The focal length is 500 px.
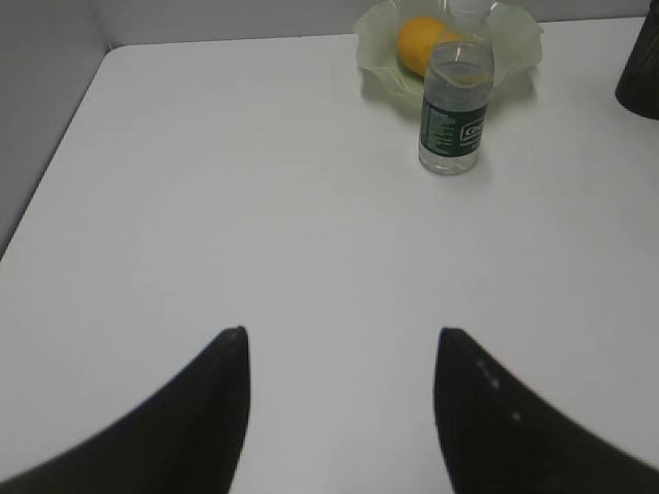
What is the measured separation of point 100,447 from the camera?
71mm

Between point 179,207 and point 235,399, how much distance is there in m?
0.409

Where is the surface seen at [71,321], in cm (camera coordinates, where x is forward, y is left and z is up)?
(41.0, 20.7, -7.4)

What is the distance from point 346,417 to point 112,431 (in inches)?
11.44

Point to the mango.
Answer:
(424, 43)

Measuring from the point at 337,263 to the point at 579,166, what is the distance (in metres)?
0.262

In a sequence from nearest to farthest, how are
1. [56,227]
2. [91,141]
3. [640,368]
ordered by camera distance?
[640,368] → [56,227] → [91,141]

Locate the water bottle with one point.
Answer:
(452,114)

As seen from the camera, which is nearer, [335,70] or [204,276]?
[204,276]

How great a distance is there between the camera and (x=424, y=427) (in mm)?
339

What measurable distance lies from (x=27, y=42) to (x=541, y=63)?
0.572m

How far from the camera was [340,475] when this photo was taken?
12.69 inches

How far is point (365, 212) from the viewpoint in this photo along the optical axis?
473 mm

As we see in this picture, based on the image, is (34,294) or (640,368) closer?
(640,368)

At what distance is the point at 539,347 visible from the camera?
373 millimetres

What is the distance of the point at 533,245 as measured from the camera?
17.17 inches

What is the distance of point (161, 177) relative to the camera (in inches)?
20.48

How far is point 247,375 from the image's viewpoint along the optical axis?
117mm

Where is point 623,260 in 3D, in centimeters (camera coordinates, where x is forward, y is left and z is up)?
(42.1, -24.2, -2.6)
